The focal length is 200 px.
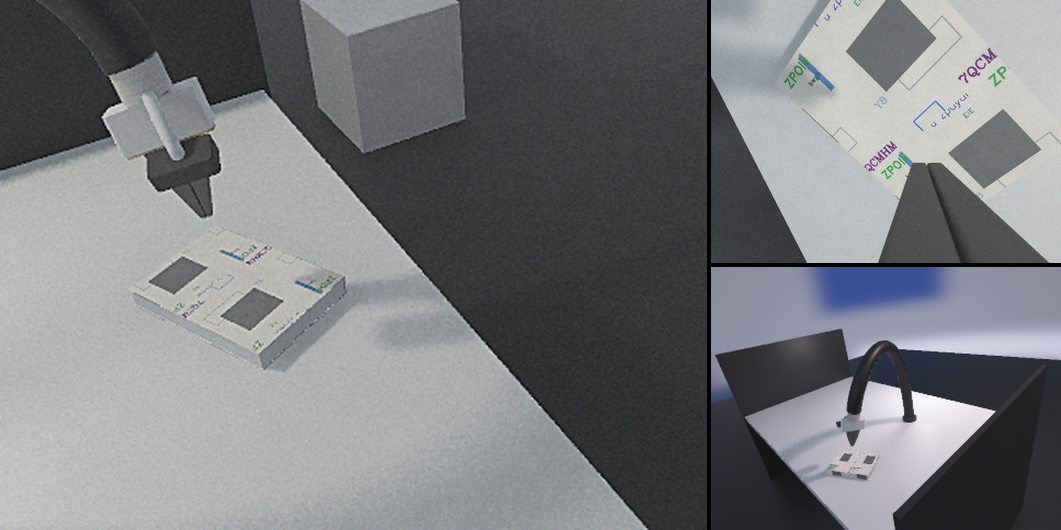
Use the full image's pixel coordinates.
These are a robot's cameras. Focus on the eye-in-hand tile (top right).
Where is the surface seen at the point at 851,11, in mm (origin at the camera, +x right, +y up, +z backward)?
(-27, 95, -162)

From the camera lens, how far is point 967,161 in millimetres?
182

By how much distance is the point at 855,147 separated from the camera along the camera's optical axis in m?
0.197

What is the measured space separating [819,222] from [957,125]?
21.2cm

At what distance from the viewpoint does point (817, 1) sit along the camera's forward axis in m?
0.187

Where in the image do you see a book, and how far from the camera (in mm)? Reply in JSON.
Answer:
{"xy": [918, 95], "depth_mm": 172}

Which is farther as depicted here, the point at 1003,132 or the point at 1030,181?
the point at 1030,181

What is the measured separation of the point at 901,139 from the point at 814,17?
0.140m

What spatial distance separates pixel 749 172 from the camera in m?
1.128

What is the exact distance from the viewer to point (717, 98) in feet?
3.349

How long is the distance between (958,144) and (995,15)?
0.110 m

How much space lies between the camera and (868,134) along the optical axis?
0.191 m

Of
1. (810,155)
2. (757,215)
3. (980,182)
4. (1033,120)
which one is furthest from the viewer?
(757,215)

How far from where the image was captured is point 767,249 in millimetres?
1291

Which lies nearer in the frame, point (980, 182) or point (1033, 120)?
point (1033, 120)

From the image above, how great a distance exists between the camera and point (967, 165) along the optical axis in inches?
7.23

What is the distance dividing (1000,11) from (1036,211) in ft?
0.640

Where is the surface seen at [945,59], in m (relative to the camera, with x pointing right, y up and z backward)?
(0.047, 0.056, -0.161)
